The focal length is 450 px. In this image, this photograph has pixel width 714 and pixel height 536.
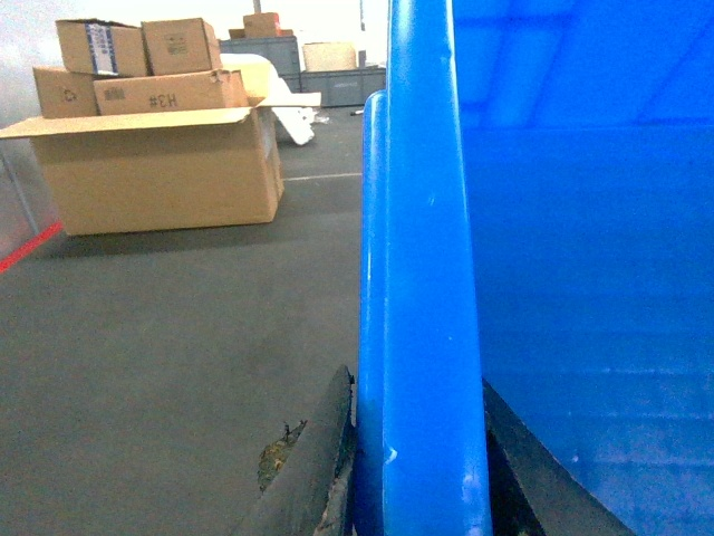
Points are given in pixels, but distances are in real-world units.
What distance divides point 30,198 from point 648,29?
1.259 m

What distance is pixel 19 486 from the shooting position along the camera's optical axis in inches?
17.04

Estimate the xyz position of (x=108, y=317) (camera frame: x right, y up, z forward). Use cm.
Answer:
(-40.6, -6.2, 70.3)

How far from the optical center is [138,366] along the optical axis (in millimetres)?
591

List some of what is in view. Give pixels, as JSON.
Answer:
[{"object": "box", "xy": [167, 173]}]

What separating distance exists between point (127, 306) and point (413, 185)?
2.508ft

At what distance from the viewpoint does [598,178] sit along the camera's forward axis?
0.864 ft

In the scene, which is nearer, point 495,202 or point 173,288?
point 495,202

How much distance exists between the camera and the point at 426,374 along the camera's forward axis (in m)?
0.070

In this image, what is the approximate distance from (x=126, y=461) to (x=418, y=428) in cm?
48.7

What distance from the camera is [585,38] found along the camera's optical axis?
0.684ft

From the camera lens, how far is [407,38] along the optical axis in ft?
0.330

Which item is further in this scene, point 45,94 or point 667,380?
point 45,94

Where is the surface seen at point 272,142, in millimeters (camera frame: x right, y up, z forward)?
(-236, 337, 1117)

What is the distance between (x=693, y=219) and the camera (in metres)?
0.256

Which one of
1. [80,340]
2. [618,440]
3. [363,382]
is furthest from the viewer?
[80,340]

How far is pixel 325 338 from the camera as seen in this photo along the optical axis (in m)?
0.627

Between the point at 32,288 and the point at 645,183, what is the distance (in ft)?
3.070
